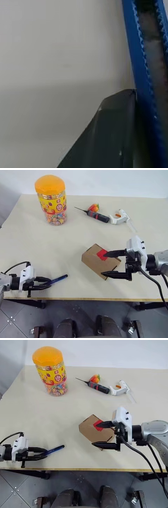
3D dist the spot at pixel (108, 113) to the cutter seen at (142, 8) ... 4.3 centimetres
Euclidean the spot at pixel (144, 91)–the spot at pixel (55, 37) ... 3.8 centimetres
the cutter seen at (142, 8) vs the spot at pixel (106, 134) nearer ... The spot at pixel (106, 134)
camera-to-spot at pixel (144, 91) distance ... 9.6 centimetres
